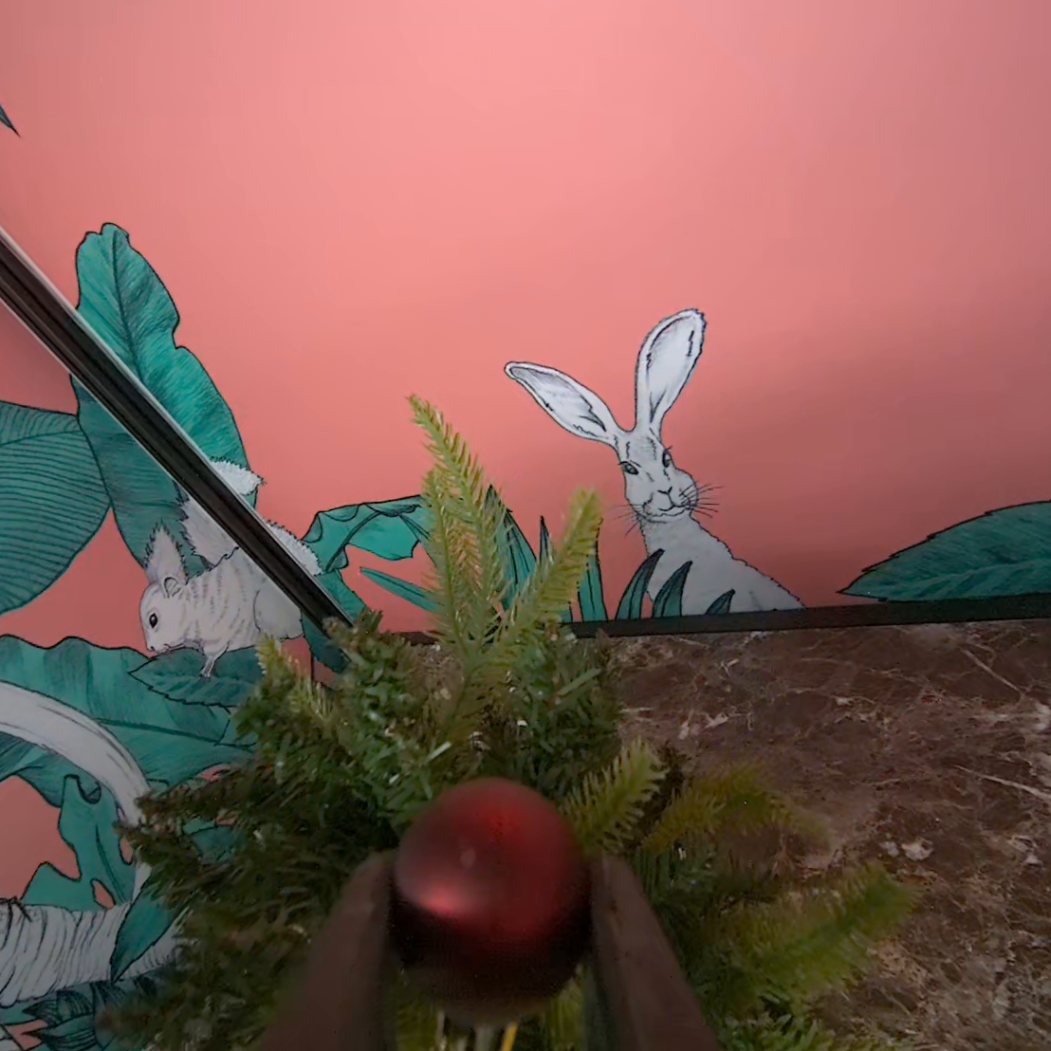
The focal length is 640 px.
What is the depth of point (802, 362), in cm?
43.4
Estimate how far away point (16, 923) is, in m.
0.600
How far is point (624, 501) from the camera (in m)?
0.570
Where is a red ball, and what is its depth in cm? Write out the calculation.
Pixel: (492, 873)
Edge pixels: (395, 901), (588, 901)
Apparent size = 588 − 395 = 193 px
True size ≈ 2.4 cm
Depth = focal length × true size ÷ apparent size = 640 × 2.4 ÷ 193 = 8.0 cm
